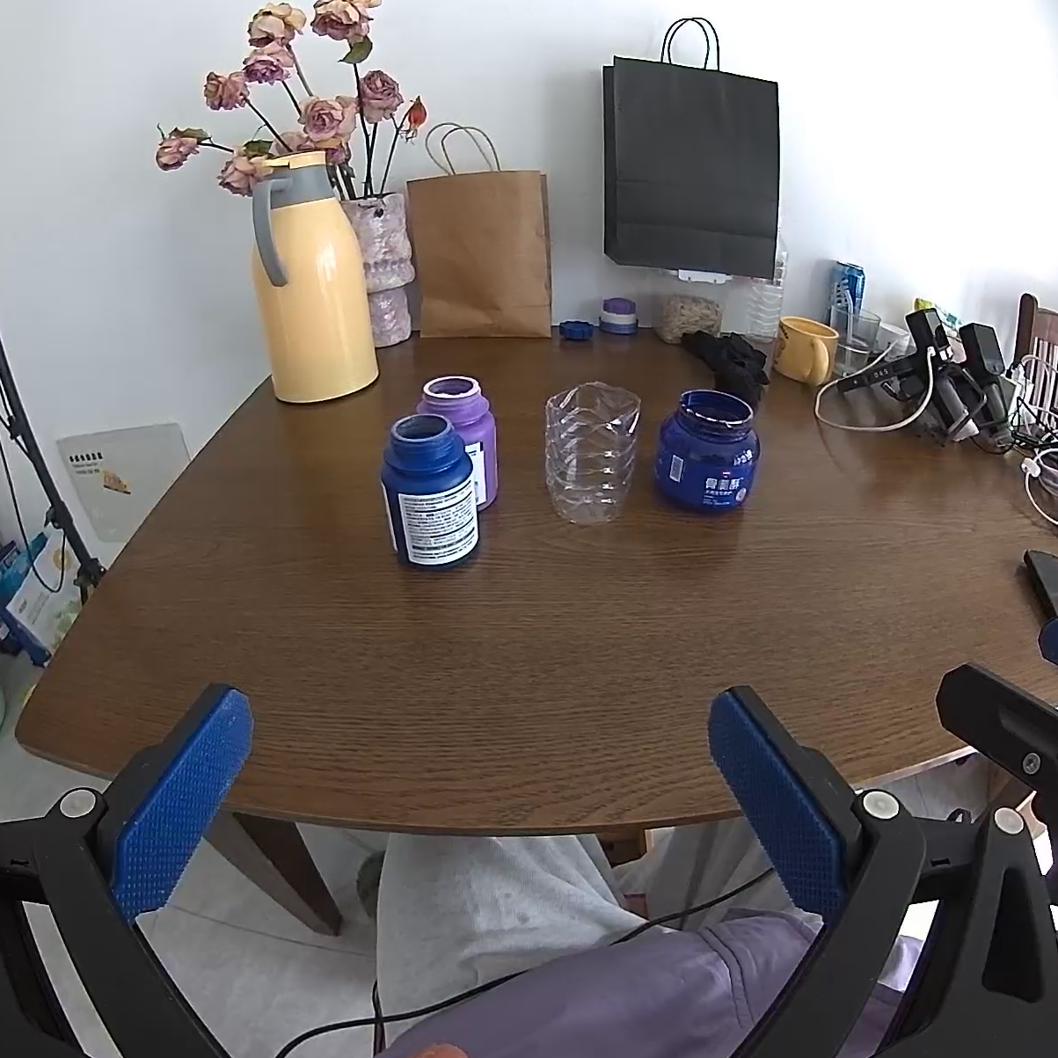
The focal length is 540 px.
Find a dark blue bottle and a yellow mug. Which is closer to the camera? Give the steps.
Dark blue bottle: at (426, 474), depth: about 33.9 cm
Yellow mug: at (806, 346), depth: about 60.8 cm
Comparison: 33.9 < 60.8
Closer to the camera: dark blue bottle
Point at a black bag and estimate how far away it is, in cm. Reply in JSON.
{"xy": [689, 136], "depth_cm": 55.8}
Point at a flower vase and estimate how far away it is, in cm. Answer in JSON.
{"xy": [382, 228], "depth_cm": 67.5}
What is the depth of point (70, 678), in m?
0.303
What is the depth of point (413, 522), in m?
0.355
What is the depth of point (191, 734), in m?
0.082
